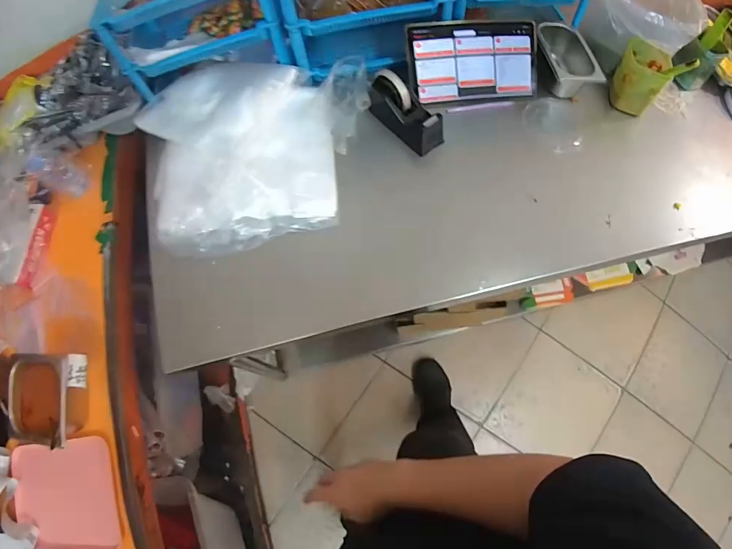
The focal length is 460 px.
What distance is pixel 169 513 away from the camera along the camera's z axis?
1162 millimetres

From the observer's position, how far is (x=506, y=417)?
1.462 meters

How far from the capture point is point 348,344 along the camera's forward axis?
1461mm

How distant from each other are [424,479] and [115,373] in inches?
23.47

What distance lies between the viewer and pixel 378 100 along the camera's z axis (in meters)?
0.821

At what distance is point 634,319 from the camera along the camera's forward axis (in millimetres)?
1463

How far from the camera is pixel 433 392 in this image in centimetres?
136.8

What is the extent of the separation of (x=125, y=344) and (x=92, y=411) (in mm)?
145

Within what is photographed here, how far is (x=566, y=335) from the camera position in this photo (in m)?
1.495

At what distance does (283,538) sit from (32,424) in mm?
1032

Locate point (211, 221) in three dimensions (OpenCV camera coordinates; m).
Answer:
(-0.265, -0.097, 0.753)

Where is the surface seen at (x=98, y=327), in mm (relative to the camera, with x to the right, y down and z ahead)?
(-508, 87, 755)

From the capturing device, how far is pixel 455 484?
449 mm

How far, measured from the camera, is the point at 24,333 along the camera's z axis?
0.752m

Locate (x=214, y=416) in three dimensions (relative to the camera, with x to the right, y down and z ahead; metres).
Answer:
(-0.520, 0.470, 1.436)
